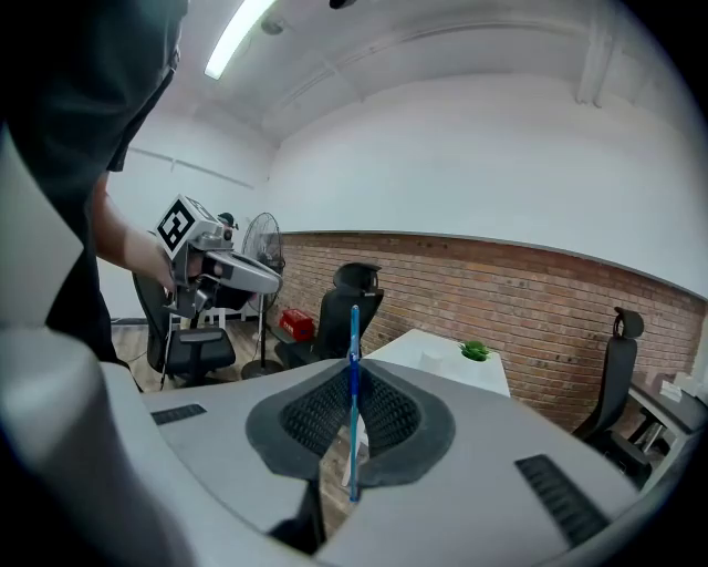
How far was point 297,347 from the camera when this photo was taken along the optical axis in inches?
47.26

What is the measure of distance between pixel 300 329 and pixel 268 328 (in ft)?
3.599

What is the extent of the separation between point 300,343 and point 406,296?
3.015 feet

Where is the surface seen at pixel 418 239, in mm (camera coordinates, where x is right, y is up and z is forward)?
(486, 310, 1208)

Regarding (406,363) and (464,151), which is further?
(464,151)

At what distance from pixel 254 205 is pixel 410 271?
2.623 meters

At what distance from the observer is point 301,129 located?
2.029 meters

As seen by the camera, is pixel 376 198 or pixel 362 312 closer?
pixel 362 312

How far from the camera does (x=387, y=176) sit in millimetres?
1211

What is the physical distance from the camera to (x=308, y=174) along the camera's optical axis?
180.3 cm

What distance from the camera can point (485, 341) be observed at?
91.0 centimetres

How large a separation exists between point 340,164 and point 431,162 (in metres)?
0.930

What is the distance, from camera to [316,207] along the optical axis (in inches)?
65.90

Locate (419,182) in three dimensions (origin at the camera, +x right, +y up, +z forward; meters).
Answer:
(0.470, 0.711, 1.066)

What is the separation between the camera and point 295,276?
205.1 cm

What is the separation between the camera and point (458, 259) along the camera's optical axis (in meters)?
1.044

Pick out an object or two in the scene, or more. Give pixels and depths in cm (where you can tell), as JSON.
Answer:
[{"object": "thin blue star stick", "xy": [352, 377]}, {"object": "small green plant", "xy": [475, 350], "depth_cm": 57.0}]
